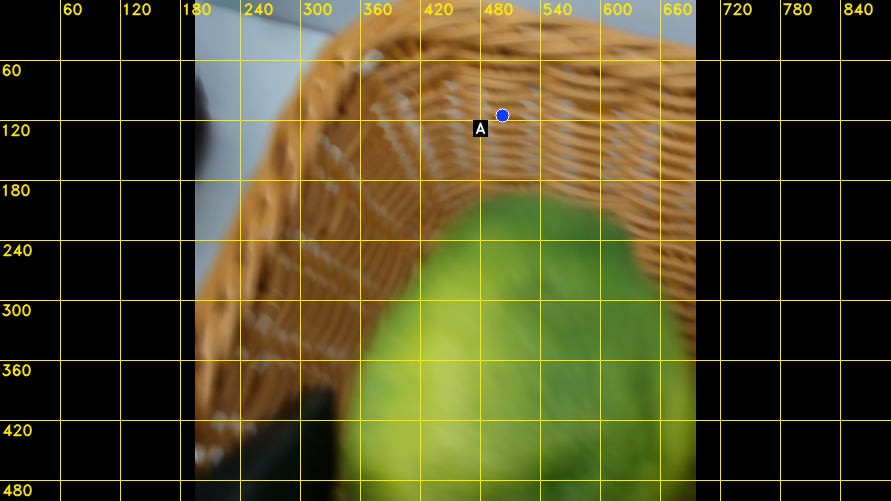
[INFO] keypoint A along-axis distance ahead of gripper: 0.097 m.
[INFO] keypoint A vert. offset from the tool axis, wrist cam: 0.040 m up.
